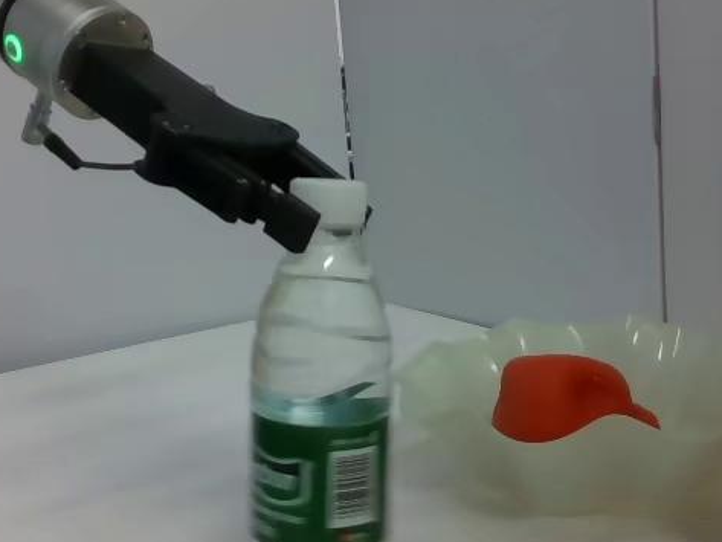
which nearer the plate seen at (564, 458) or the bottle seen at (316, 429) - The bottle
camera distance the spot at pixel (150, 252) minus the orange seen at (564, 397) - 43.2 cm
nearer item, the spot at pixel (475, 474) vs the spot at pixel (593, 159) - The spot at pixel (475, 474)
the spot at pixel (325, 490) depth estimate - 36.6 cm
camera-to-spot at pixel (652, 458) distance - 42.4 cm
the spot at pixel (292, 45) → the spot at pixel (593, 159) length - 37.8 cm
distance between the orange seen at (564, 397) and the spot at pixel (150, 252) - 54.1 cm
